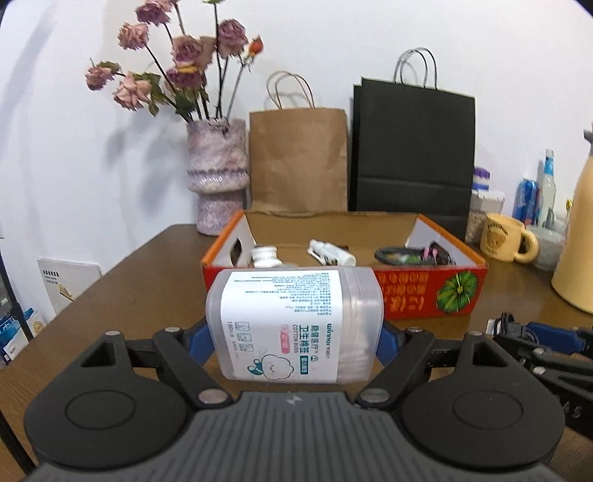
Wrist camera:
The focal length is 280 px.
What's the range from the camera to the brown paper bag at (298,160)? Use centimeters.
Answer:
About 55.5cm from the camera.
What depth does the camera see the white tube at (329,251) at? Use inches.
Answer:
About 17.1in from the camera.
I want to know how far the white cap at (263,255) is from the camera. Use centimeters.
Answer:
Around 42.9cm.
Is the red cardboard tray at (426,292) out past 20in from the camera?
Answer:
No.
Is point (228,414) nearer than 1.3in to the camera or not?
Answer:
No.
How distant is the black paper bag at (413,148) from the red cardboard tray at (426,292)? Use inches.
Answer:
Roughly 12.8in.
